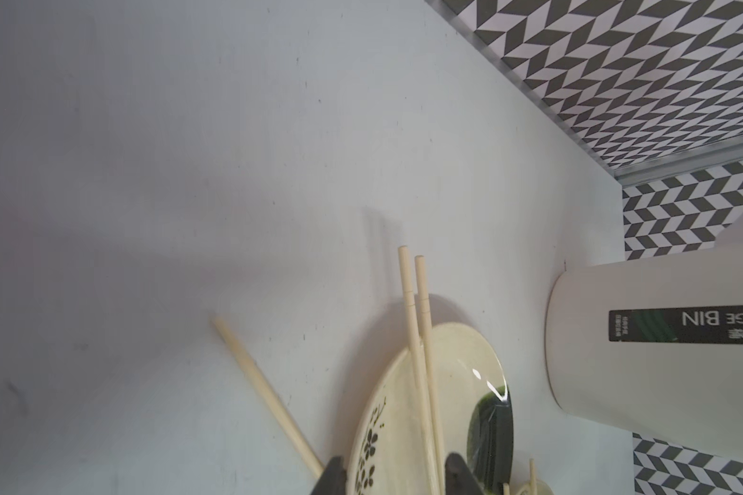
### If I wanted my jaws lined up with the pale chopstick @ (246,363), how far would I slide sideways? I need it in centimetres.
left 5.7 centimetres

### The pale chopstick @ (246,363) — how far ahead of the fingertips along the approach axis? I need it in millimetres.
44 millimetres

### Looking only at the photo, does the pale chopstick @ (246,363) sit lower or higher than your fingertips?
higher

